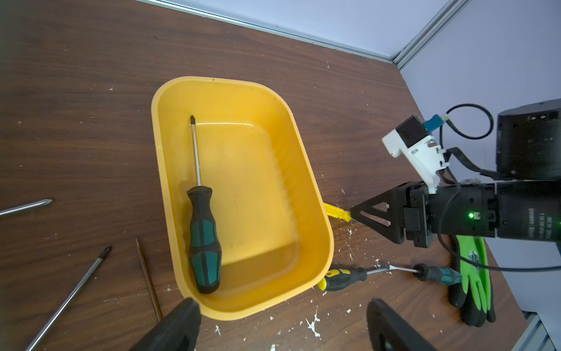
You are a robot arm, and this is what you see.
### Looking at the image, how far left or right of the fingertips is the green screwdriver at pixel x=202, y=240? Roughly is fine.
For the green screwdriver at pixel x=202, y=240: 3 in left.

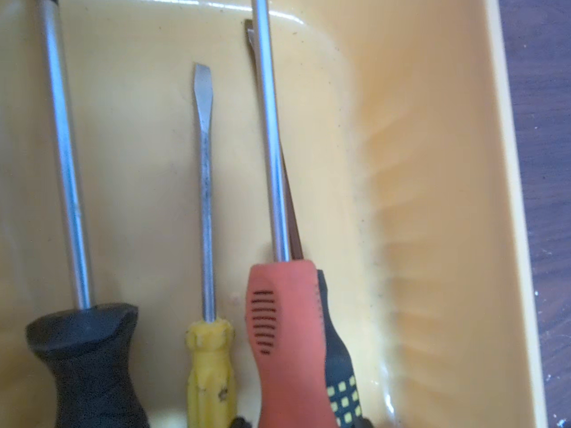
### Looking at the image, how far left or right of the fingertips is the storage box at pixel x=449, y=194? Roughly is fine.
For the storage box at pixel x=449, y=194: 2 in right.

